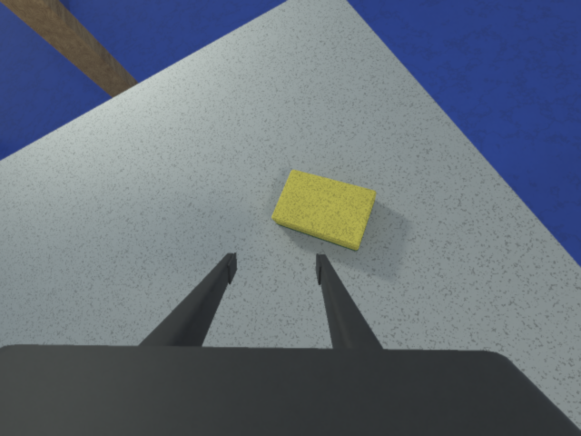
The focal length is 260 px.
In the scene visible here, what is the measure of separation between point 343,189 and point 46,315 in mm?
417

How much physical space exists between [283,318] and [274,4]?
1.74m

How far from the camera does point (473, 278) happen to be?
0.25m

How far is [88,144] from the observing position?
1.408 ft

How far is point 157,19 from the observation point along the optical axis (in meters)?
1.64

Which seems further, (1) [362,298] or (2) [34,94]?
(2) [34,94]

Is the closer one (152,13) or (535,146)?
(535,146)

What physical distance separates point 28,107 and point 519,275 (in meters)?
2.48

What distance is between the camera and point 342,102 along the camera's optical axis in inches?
13.47

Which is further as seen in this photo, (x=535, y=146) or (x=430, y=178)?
(x=535, y=146)

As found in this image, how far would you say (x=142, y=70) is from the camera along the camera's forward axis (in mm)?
1517

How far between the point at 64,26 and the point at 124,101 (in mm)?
925

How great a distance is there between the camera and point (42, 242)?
0.39m

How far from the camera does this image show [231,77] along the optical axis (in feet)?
1.32

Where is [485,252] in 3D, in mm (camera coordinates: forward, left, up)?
(251, -189, -34)

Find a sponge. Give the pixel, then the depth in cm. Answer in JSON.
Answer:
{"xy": [325, 209], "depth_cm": 27.5}

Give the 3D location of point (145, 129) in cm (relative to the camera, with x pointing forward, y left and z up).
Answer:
(41.0, 22.9, 14.0)

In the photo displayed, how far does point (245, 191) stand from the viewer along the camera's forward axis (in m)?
0.33
